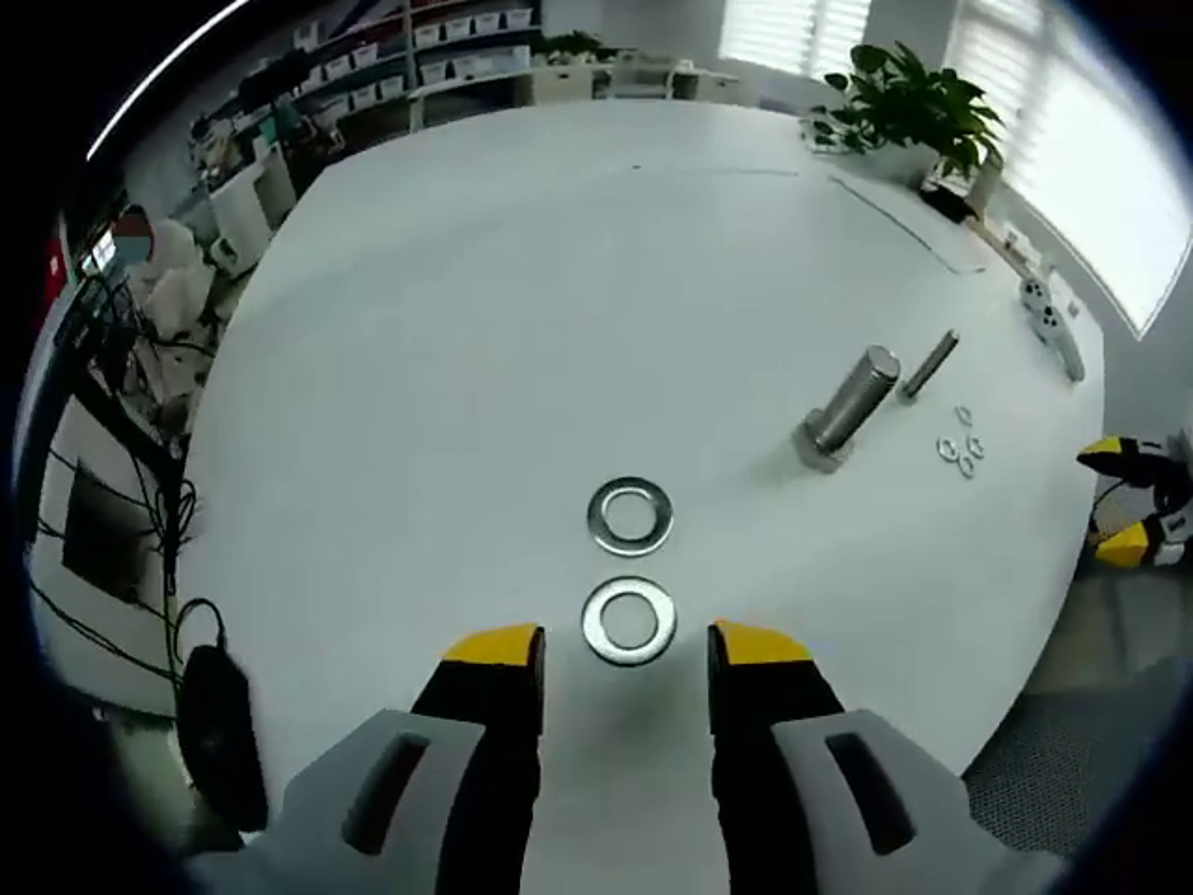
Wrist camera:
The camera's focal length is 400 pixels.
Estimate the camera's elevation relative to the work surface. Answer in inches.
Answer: approx. 6.2 inches
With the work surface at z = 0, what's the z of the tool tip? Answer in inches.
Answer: approx. 1.0 inches
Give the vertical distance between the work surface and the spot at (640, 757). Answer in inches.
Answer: approx. 0.0 inches
